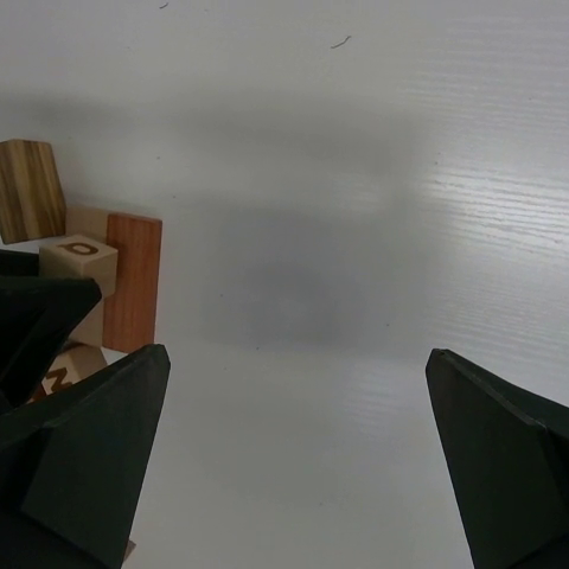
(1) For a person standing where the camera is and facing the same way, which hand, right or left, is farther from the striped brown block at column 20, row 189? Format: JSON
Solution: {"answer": "right"}
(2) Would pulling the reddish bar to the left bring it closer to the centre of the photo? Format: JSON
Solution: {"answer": "no"}
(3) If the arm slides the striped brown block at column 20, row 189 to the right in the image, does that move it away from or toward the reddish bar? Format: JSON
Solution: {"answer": "toward"}
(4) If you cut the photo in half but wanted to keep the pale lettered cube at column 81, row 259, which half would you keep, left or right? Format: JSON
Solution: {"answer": "left"}
